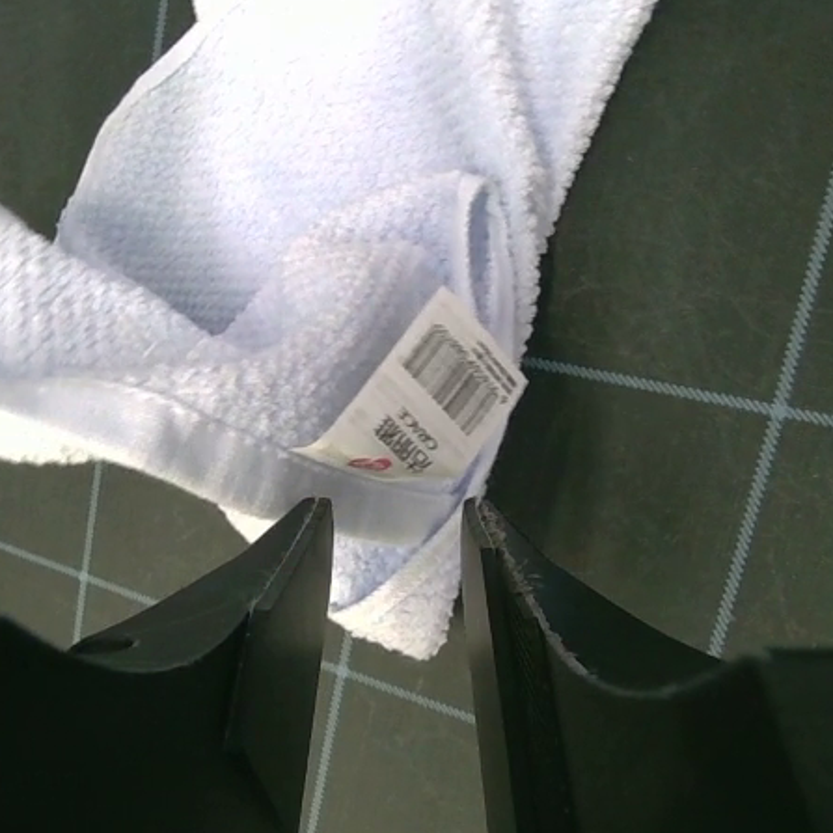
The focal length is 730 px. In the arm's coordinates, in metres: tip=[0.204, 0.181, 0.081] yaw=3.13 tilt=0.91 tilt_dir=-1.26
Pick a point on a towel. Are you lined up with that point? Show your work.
Towel: pixel (340, 151)
Where the gripper would land if lowered straight down: (437, 505)
Error right in the picture: about -0.042 m
Error up in the picture: about 0.099 m
Picture right, in the arm's axes = (cos(yaw), sin(yaw)) = (cos(3.13), sin(3.13)) = (-1.000, 0.012)
Picture up, in the arm's axes = (-sin(yaw), cos(yaw)) = (-0.012, -1.000)
Move = error right * picture right + error up * picture up = -0.042 * (-1.000, 0.012) + 0.099 * (-0.012, -1.000) = (0.041, -0.100) m
New position = tip + move = (0.204, 0.181) + (0.041, -0.100) = (0.245, 0.081) m
Distance to move = sqrt(0.041^2 + (-0.100)^2) = 0.108 m
Lined up (within 0.02 m)? 0.108 >= 0.02, so no
